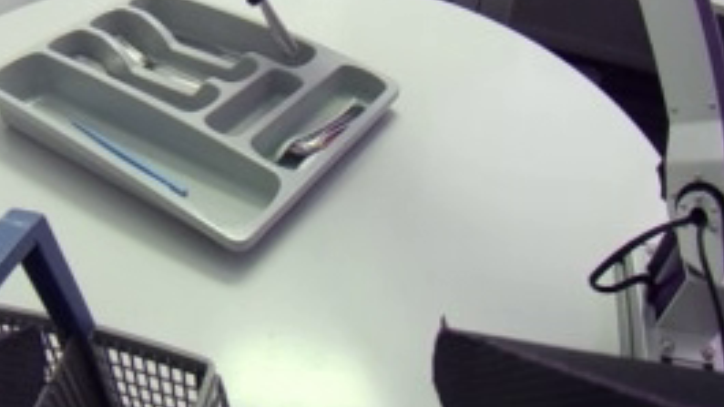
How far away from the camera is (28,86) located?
1.975 feet

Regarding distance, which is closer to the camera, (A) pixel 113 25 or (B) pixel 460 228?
(B) pixel 460 228

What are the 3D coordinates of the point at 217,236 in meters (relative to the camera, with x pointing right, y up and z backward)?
(-0.110, -0.025, -0.465)

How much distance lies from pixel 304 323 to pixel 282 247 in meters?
0.08

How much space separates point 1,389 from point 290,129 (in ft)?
1.74

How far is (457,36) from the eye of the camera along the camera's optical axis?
821 millimetres

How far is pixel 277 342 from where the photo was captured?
434 mm

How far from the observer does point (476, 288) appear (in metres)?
0.49

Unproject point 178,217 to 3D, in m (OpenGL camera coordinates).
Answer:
(-0.144, -0.011, -0.473)

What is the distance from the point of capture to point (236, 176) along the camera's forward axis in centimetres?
54.1

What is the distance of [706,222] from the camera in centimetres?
38.2

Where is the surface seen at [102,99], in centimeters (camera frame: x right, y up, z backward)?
(-25.9, 10.5, -57.9)

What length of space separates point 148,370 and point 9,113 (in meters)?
0.40

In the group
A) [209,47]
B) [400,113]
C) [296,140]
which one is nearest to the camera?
[296,140]

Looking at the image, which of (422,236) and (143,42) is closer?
(422,236)

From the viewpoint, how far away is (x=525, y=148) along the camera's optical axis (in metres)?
0.65

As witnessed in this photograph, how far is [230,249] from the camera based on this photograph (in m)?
0.49

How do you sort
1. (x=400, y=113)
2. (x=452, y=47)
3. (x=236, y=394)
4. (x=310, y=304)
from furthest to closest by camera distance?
(x=452, y=47) → (x=400, y=113) → (x=310, y=304) → (x=236, y=394)

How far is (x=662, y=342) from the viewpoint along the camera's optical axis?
0.42m

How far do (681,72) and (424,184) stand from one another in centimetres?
27.1

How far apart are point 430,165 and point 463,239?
10.1 cm

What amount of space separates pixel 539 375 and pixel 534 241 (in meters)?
0.48

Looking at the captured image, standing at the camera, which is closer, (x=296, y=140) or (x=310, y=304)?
(x=310, y=304)
